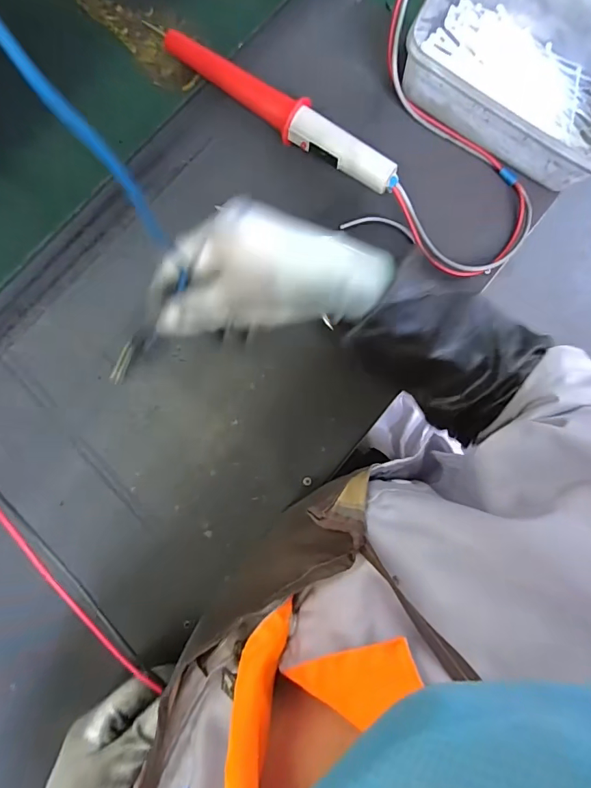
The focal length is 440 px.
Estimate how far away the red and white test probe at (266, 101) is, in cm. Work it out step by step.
Edges: (171, 28), (392, 192)
Real size: about 26.5 cm
Size in pixels = sqrt((392 - 171)^2 + (192 - 28)^2) = 275 px
Distance = focal length * real size / size in pixels = 440 * 26.5 / 275 = 42.4 cm
